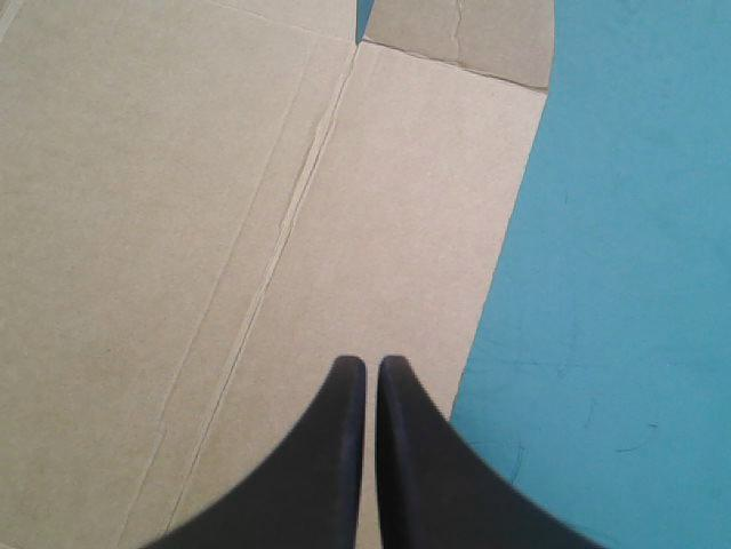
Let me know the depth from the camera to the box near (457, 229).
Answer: ~26.4 centimeters
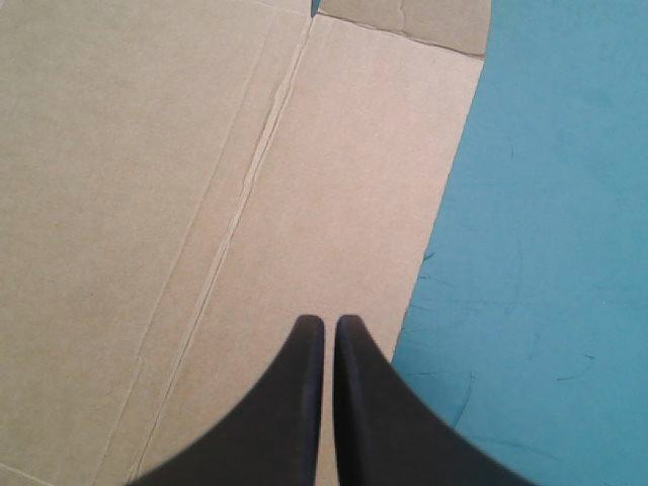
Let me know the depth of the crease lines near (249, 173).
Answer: ~26.6 centimeters
